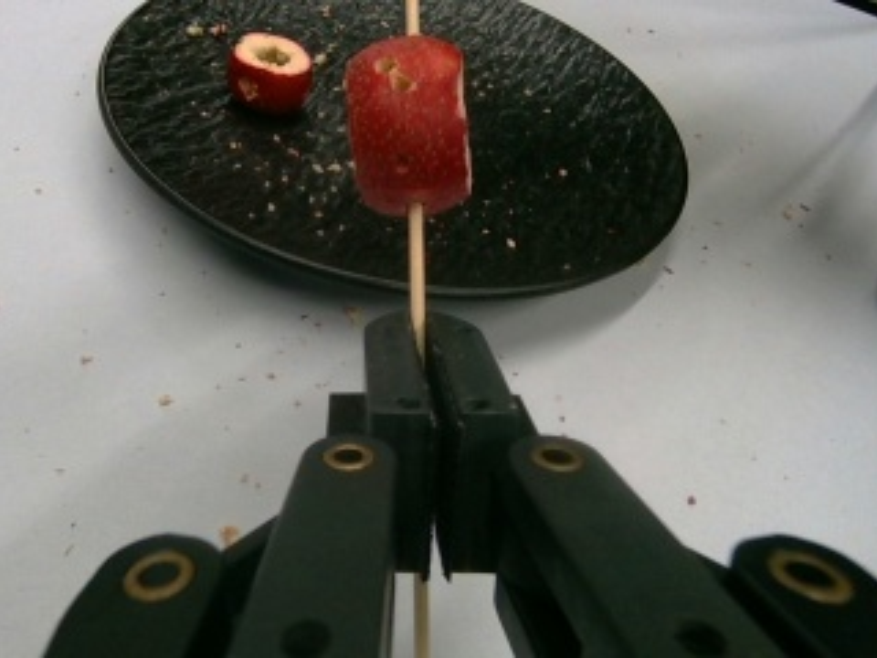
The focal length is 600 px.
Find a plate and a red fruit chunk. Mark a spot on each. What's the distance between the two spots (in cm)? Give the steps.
Plate: pixel (557, 152), depth: about 22.3 cm
Red fruit chunk: pixel (406, 124), depth: about 9.5 cm
Gap in the image plane: about 7.5 cm
Depth gap = 22.3 - 9.5 = 12.8 cm
Straight-line distance = sqrt(gap in the image plane^2 + depth gap^2) = sqrt(7.5^2 + 12.8^2) = 14.8 cm
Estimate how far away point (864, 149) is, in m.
0.285
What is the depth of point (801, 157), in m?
0.272
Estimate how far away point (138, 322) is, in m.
0.161
